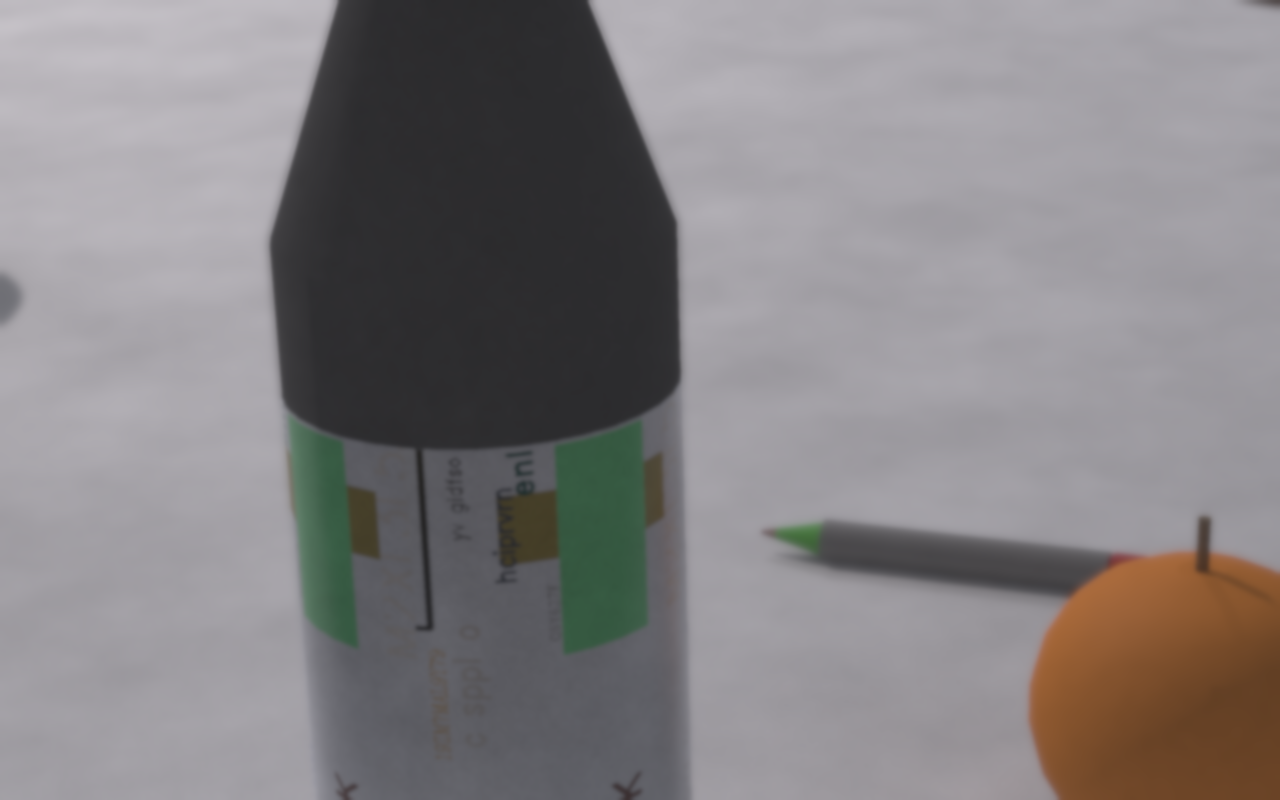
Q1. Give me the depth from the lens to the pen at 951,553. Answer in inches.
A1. 22.4 inches.

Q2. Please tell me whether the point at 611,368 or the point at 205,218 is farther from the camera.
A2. The point at 205,218.

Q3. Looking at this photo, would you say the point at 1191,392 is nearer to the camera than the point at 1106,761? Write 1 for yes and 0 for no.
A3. 0

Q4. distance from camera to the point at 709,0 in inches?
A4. 48.7 inches.

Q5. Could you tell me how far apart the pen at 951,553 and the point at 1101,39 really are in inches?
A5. 23.8 inches.

